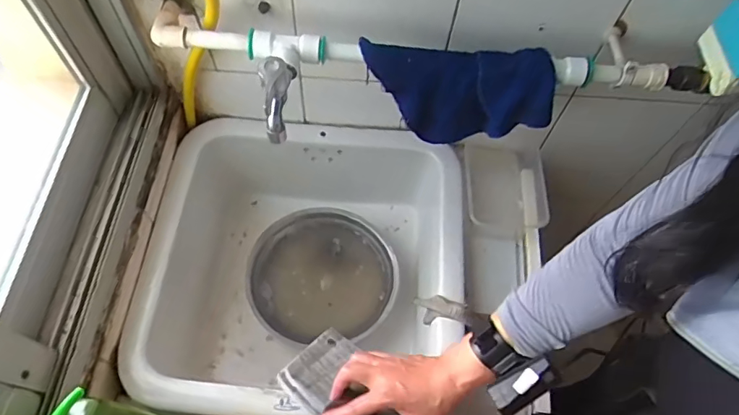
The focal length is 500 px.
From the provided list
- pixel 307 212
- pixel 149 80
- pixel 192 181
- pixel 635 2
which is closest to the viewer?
pixel 635 2

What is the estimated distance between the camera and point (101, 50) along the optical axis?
65.4 centimetres

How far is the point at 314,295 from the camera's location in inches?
32.80

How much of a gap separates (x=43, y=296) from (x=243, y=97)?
0.399 meters

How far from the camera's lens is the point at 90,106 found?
0.660 metres

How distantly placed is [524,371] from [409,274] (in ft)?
1.637

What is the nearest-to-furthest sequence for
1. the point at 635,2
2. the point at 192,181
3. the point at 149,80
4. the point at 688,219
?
1. the point at 688,219
2. the point at 635,2
3. the point at 149,80
4. the point at 192,181

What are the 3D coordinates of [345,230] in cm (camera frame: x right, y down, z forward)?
(-4.3, 4.1, 90.3)

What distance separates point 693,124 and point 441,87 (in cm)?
51.6

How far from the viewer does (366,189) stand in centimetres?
93.4

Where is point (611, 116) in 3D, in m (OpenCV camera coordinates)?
(0.400, -0.150, 0.819)

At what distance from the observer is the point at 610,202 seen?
3.348 ft

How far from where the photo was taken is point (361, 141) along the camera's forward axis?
33.11 inches

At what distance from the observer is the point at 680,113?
0.825 meters

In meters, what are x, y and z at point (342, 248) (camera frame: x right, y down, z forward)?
(-0.048, 0.073, 0.883)

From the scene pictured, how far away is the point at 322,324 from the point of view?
32.21 inches

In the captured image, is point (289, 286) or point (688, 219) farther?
point (289, 286)

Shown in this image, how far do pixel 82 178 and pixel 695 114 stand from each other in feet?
3.102

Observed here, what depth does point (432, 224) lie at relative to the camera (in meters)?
0.964

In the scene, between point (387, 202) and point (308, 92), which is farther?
point (387, 202)

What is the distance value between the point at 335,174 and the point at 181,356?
15.46 inches

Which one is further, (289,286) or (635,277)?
(289,286)

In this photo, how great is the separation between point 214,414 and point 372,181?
18.49 inches
